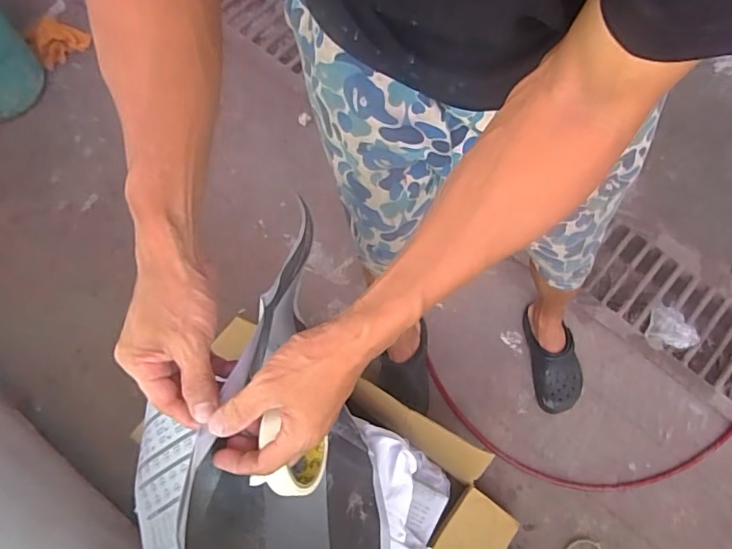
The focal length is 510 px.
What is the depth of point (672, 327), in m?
1.255
